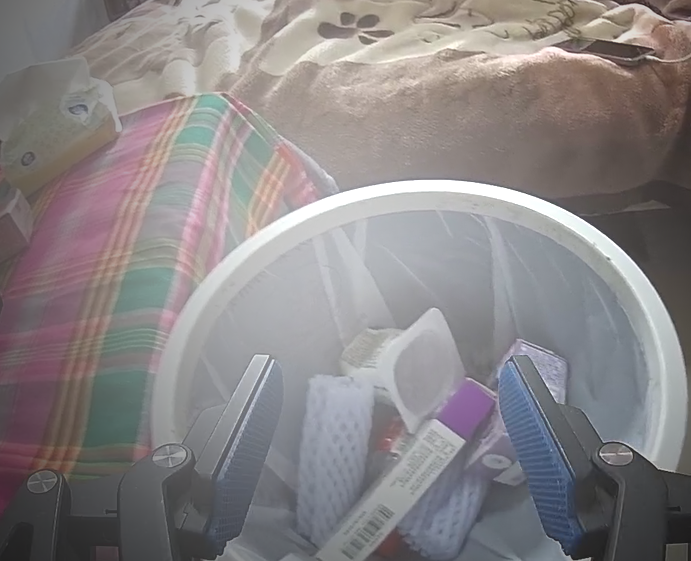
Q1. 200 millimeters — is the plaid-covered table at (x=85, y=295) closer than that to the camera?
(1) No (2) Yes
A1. 1

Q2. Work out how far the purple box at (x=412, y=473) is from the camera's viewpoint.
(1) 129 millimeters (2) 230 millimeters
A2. 2

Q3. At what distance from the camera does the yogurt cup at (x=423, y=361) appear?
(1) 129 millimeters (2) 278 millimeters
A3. 2

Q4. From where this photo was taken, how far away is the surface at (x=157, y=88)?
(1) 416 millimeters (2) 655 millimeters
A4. 2

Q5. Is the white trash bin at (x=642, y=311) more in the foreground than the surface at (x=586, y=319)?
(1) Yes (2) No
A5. 1

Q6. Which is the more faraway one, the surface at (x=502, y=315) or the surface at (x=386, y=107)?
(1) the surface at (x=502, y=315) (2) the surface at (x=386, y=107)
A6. 2

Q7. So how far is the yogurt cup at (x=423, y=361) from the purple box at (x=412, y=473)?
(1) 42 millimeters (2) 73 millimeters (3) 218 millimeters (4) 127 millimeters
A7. 2

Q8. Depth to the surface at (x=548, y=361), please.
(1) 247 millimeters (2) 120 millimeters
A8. 1

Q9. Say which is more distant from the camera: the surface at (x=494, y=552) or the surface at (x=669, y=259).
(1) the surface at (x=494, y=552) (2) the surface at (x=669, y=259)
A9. 2

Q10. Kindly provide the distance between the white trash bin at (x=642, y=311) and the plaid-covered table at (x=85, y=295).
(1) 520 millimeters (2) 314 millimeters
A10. 2

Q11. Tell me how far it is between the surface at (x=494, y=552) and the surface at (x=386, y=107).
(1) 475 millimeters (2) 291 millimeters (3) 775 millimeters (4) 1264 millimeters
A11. 1

